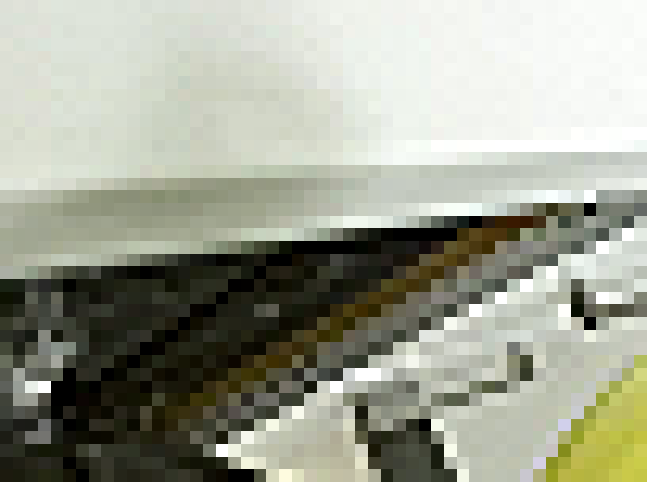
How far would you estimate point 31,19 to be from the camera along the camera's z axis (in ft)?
0.635

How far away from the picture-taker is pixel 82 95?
0.191 meters

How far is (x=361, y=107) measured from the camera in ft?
0.786

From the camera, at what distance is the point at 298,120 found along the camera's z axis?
0.224 meters

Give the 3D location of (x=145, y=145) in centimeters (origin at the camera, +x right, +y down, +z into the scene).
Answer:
(-3.0, -1.6, 19.5)

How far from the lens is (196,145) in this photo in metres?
0.203

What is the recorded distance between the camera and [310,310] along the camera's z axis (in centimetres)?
75.2

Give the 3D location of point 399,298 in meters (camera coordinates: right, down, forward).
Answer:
(0.045, 0.035, 0.697)

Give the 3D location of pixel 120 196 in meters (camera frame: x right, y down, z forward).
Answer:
(-0.034, -0.007, 0.193)

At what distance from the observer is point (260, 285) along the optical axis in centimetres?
77.1

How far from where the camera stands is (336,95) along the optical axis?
0.236m

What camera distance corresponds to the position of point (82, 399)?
0.945 metres
